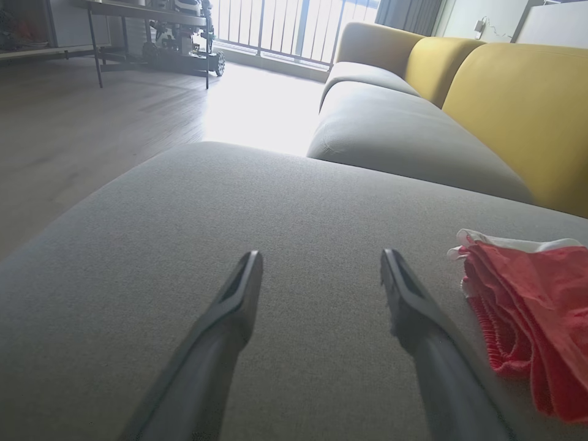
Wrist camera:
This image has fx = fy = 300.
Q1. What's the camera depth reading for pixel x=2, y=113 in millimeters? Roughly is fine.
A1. Pixel x=2, y=113 sits about 1295mm away.

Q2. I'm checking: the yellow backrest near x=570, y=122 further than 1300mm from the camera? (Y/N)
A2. N

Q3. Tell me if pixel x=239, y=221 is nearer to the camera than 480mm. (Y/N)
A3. Y

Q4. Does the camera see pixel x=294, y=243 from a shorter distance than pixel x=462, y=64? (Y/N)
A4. Y

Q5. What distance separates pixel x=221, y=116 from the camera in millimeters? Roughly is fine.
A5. It's about 1635mm away.

